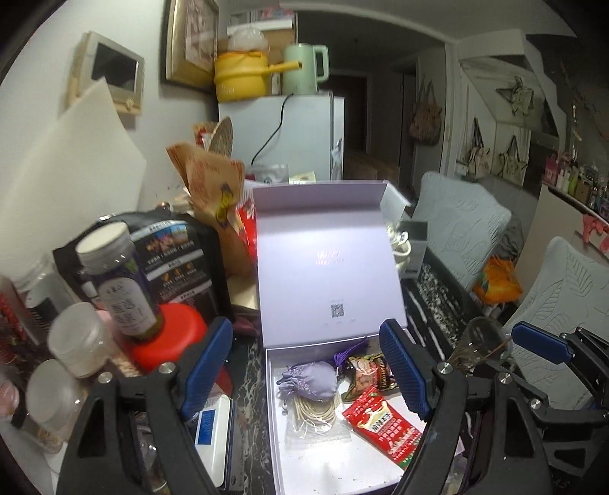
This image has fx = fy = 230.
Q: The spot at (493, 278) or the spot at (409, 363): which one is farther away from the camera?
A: The spot at (493, 278) is further away.
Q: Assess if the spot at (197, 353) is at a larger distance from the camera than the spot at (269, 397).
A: no
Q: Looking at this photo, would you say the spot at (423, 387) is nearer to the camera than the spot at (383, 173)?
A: yes
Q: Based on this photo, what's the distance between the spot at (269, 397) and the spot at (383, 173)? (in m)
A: Close to 1.04 meters.
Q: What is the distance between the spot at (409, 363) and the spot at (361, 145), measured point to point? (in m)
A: Straight line: 4.03 meters.
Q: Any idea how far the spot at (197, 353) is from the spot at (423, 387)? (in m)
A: ~0.09 meters
